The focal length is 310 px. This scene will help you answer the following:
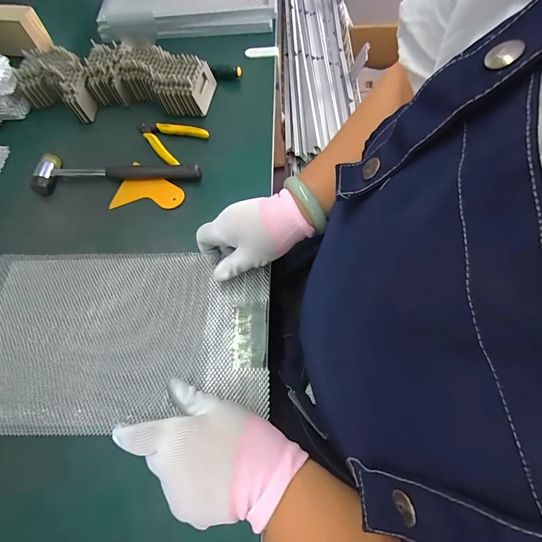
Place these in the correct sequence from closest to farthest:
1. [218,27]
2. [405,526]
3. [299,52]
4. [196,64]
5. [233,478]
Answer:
[405,526]
[233,478]
[196,64]
[218,27]
[299,52]

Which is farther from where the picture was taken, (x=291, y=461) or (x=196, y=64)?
(x=196, y=64)

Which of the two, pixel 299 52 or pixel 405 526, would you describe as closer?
pixel 405 526

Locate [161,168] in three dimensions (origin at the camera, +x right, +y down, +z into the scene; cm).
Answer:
(-15.3, -14.4, 43.9)

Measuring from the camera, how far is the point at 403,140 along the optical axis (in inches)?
6.92

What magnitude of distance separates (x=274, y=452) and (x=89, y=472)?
0.22m

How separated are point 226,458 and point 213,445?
0.045 feet

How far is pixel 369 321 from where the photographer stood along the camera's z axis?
19.3 centimetres

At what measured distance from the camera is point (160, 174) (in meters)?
0.45

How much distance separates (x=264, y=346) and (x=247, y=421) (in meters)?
0.10

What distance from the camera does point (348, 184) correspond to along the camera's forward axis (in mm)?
206

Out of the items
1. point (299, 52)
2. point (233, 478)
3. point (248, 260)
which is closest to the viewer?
point (233, 478)

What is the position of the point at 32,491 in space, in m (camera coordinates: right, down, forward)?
(-0.232, 0.215, 0.305)

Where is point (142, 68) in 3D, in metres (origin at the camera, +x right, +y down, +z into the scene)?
(-0.199, -0.316, 0.488)

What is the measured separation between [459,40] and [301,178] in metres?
0.18

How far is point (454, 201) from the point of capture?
0.14 meters

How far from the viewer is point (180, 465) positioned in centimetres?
24.0

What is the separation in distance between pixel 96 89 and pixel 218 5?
43.1 cm

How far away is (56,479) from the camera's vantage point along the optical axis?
31.5 centimetres

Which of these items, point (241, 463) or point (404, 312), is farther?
point (241, 463)

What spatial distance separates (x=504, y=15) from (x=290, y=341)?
0.34 m

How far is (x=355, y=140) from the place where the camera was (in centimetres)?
33.1

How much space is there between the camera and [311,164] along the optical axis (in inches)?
13.46
